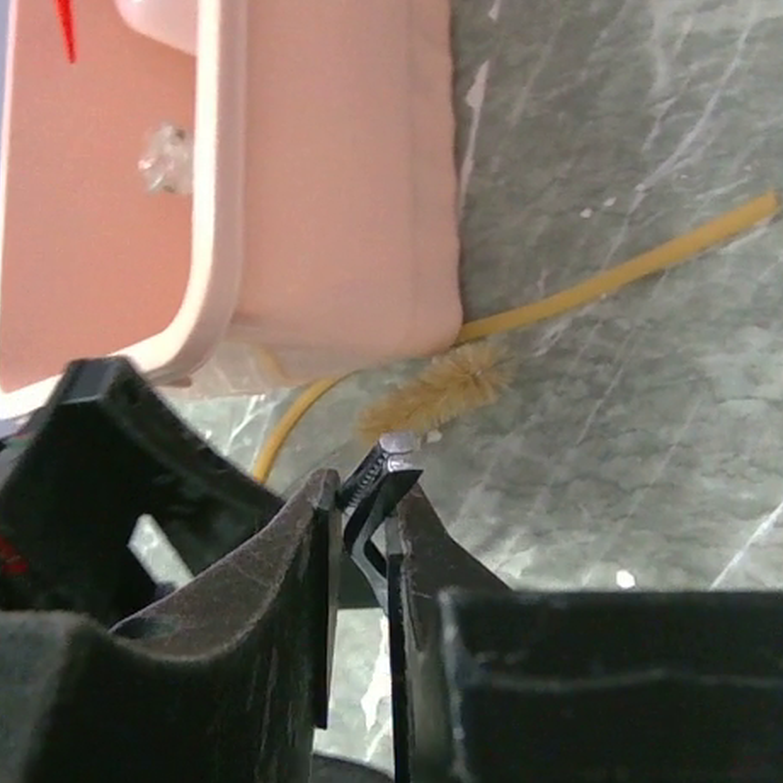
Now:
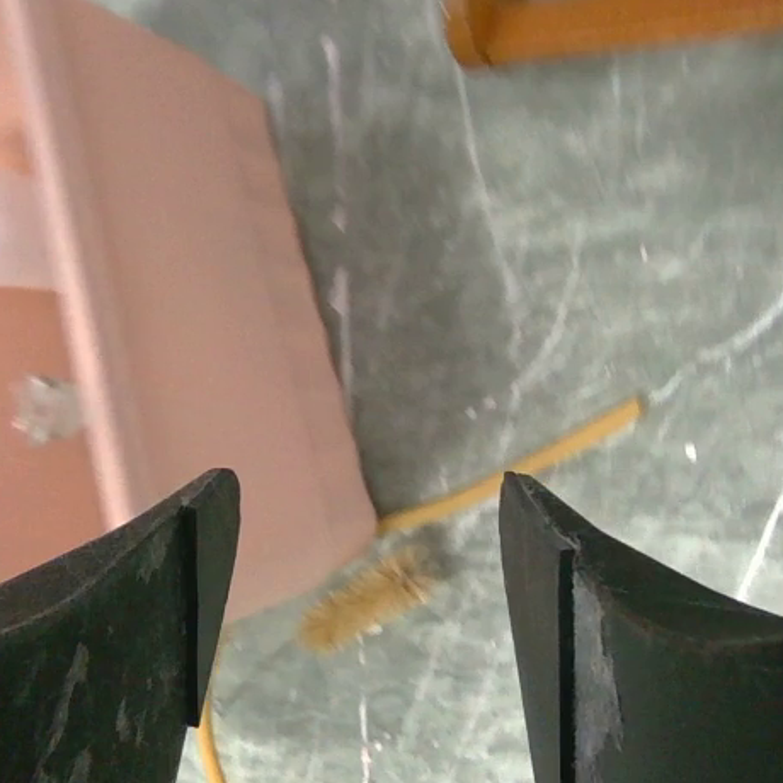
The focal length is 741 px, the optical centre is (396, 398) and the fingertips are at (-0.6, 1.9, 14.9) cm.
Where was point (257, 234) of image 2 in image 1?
[409, 6]
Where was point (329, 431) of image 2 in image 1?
[435, 216]
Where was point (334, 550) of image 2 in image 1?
[411, 328]
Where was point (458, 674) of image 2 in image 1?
[509, 490]
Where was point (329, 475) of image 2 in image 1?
[424, 254]
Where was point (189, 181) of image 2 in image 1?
out of view
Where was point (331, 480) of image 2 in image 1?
[425, 260]
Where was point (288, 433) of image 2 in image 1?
[393, 189]
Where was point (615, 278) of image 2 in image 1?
out of view
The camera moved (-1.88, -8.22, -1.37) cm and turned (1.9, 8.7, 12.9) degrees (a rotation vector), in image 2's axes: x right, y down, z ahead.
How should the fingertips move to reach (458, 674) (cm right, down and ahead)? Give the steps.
In image 1: (509, 490)
Lens distortion: small
With the camera's turn undone = (509, 490) rotated by (-1.9, -8.7, -12.9) degrees = (417, 499)
Disparity in y = 499 - 674 = -175 px
Pixels from centre = 499 - 398 = 101 px
Depth = (focal length * move down - pixels from centre * move ahead) / disparity = (741 * (-8.22) - 101 * (-1.37)) / (-175) = (-6091.02 - (-138.37)) / (-175) = -5952.65 / (-175) = 34.0 cm
Right of the camera = (x - centre x) * depth / focal length = (458 - 396) * 34.0 / 741 = 2.8 cm
Down from the camera = (y - centre y) * depth / focal length = (674 - 398) * 34.0 / 741 = 12.7 cm
Offset = (right, down, depth) - fingertips = (2.8, 12.7, 34.0) - (-0.6, 1.9, 14.9) = (3.4, 10.8, 19.1) cm
Between the fingers? no
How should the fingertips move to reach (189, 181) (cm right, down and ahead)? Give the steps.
In image 1: out of view, so can't triangulate
Depth ≈ 30.4 cm
Right of the camera = (x - centre x) * depth / focal length = (189 - 396) * 30.4 / 741 = -8.5 cm
Down from the camera = (y - centre y) * depth / focal length = (181 - 398) * 30.4 / 741 = -8.9 cm
Offset = (right, down, depth) - fingertips = (-8.5, -8.9, 30.4) - (-0.6, 1.9, 14.9) = (-7.9, -10.8, 15.5) cm
Between the fingers? no
